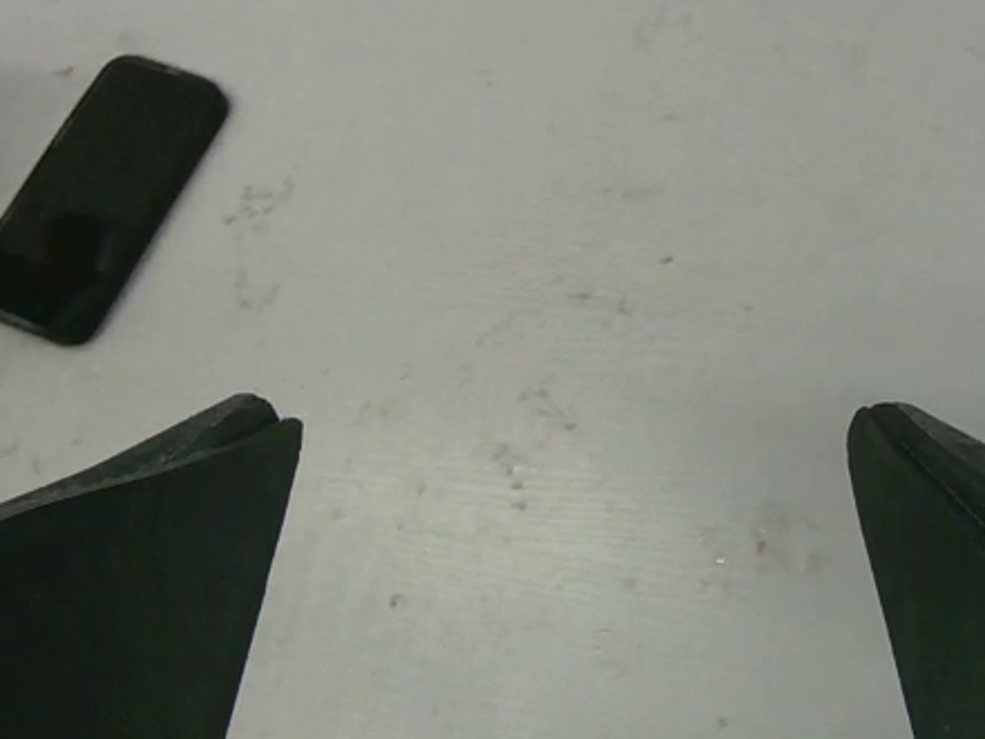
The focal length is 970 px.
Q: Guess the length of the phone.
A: 14.9 cm
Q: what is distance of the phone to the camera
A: 46.8 cm
